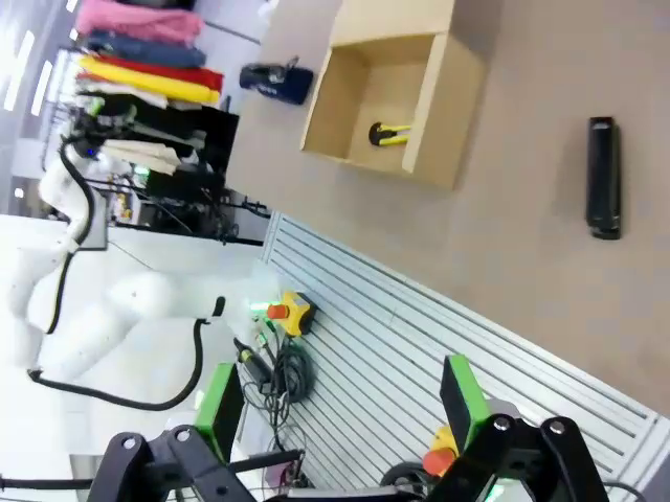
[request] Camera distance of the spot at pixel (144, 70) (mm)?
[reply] about 1543 millimetres
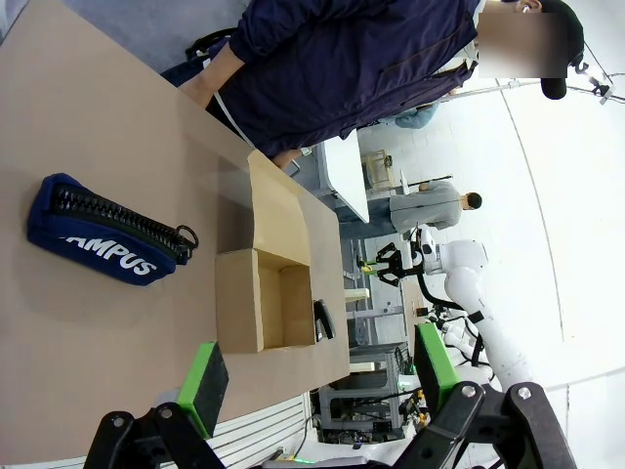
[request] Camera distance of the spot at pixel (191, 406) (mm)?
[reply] about 104 millimetres
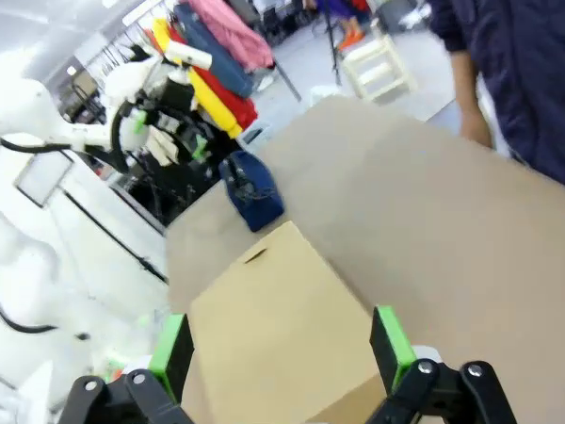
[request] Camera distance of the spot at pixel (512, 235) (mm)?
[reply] about 325 millimetres
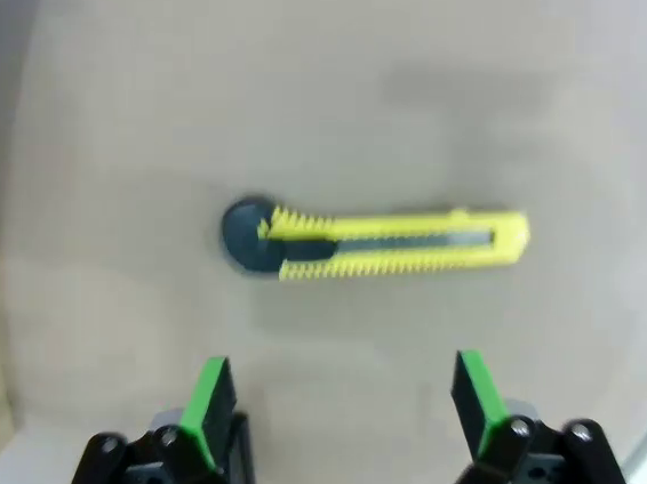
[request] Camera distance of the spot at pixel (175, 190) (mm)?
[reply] about 196 millimetres
